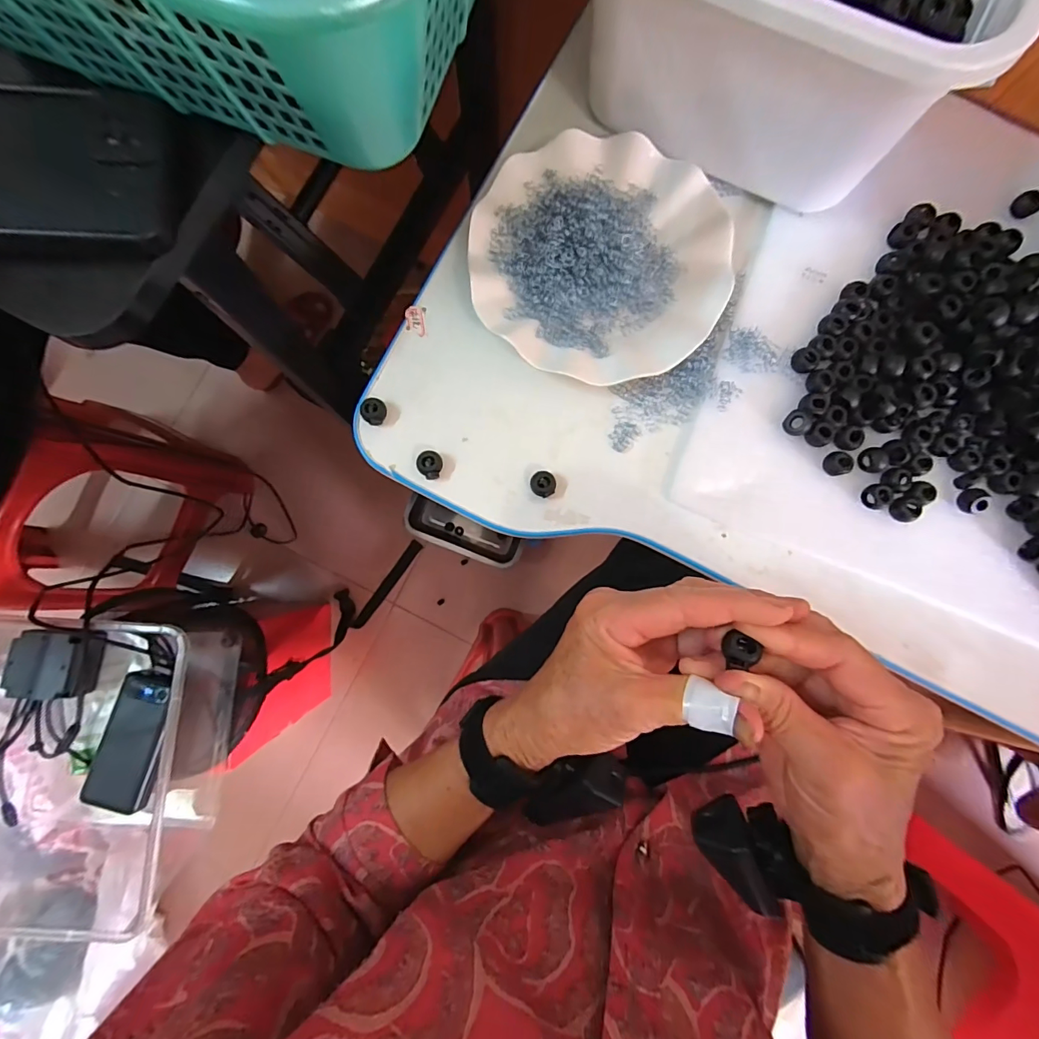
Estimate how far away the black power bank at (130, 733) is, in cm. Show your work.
Endpoints: (158, 670), (111, 812)
Physical span ≈ 18.6 cm
Apparent span = sqrt((158 - 111)^2 + (812 - 670)^2) = 150 px
Focal length ≈ 450 px
Distance = focal length * physical span / apparent span = 450 * 18.6 / 150 = 55.8 cm
